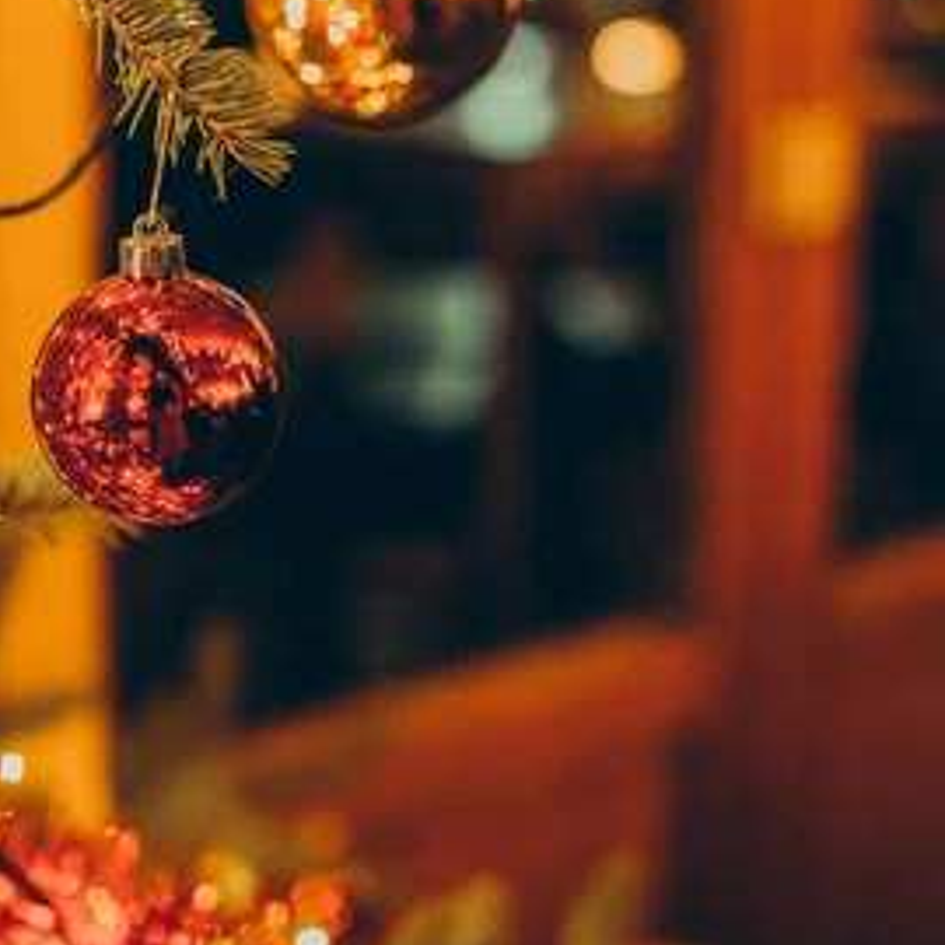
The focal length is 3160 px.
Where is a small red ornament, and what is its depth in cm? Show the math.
Pixel: (159, 390)
Edge pixels: (152, 222), (162, 523)
Size in pixels = sqrt((162 - 152)**2 + (523 - 222)**2) = 301 px
Actual size ~ 7.0 cm
Depth = focal length * actual size / size in pixels = 3160 * 7.0 / 301 = 73.5 cm
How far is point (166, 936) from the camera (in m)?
0.82
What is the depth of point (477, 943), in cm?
103.5
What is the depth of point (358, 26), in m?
0.81
